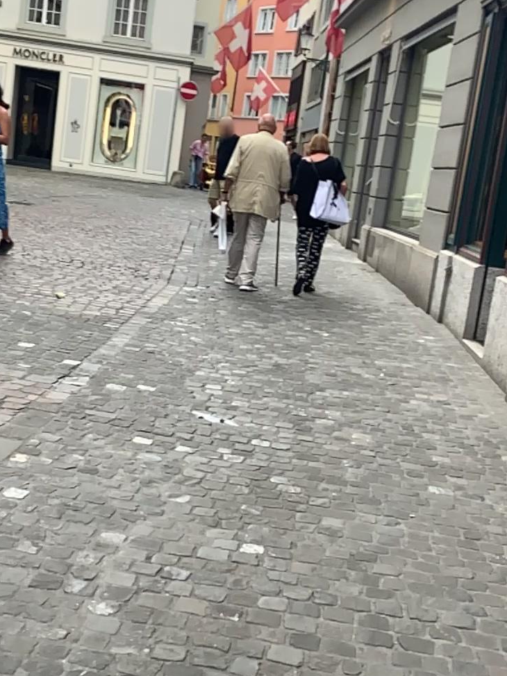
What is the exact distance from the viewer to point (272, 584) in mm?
3482

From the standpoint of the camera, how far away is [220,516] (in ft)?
13.2

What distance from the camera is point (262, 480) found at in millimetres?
4514

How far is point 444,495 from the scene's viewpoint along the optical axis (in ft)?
15.0

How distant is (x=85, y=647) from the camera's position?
9.56 ft

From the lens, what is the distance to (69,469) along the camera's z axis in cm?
430

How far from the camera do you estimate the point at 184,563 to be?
140 inches
